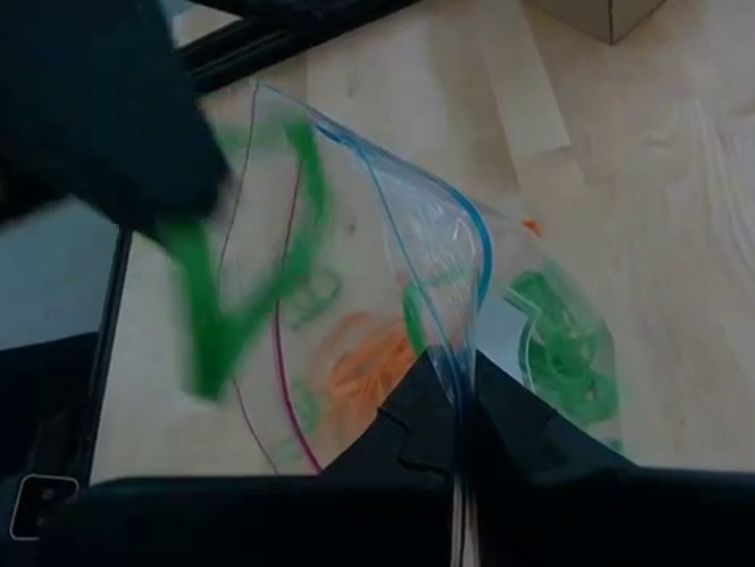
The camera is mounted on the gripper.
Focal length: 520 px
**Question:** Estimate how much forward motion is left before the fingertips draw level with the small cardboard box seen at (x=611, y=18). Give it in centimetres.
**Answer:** Approx. 32.2 centimetres

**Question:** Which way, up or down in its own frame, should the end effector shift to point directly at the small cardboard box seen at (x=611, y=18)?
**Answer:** Up

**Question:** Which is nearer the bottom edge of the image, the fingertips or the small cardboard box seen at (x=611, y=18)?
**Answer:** The fingertips

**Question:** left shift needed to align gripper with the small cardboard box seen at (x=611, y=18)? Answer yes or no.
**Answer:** No

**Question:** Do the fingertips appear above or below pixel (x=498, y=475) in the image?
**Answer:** Above

